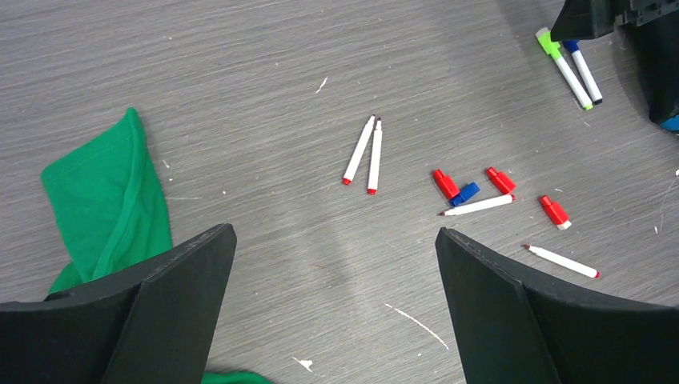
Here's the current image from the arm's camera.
The horizontal offset in the image from the tool tip to the red cap at (503, 183) is 0.18 m to the right.
The distance from the camera to the red cap at (503, 183) is 0.37 m.
Along the tool axis, the blue cap at (470, 190) sits beyond the tool tip by 0.16 m.
The blue cap at (470, 190) lies to the gripper's right.
The white pen at (361, 144) lies ahead of the gripper tips, along the gripper axis, by 0.20 m.
Centering the tool tip on the white pen at (361, 144) calls for a sideways translation of 0.03 m to the right.
